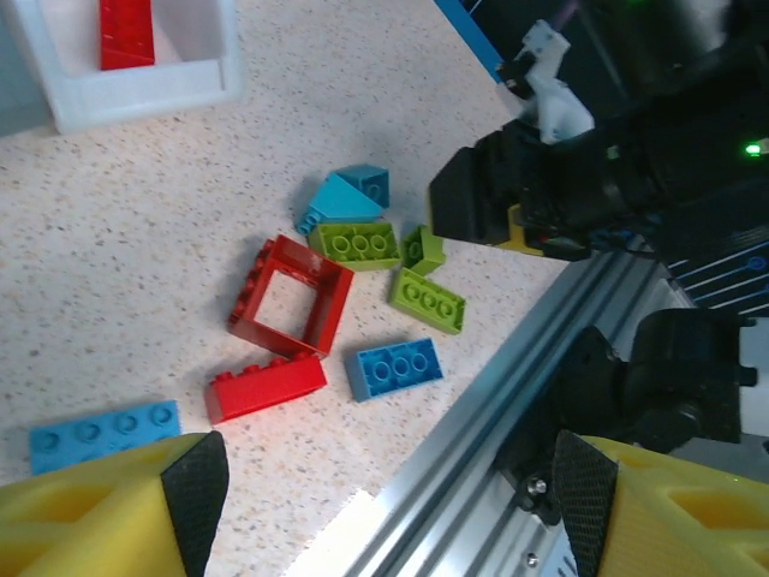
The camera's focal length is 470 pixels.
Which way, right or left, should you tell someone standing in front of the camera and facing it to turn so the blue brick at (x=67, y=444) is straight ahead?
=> right
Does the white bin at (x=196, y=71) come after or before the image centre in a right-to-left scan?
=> after
